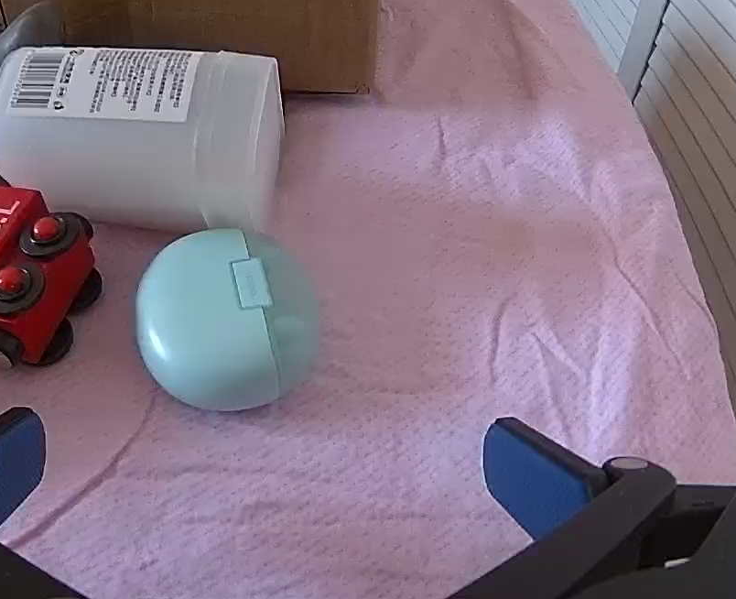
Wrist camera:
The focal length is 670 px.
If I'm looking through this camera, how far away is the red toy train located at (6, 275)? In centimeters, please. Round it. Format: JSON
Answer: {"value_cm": 16}
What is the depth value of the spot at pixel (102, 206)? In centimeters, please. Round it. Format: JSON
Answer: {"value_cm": 19}
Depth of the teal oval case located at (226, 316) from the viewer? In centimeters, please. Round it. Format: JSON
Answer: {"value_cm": 17}
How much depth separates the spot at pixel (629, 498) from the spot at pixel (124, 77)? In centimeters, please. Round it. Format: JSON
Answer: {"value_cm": 9}
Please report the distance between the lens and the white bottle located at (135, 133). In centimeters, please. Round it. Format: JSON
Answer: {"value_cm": 17}
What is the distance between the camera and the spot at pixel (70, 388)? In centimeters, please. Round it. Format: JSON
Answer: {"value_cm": 18}
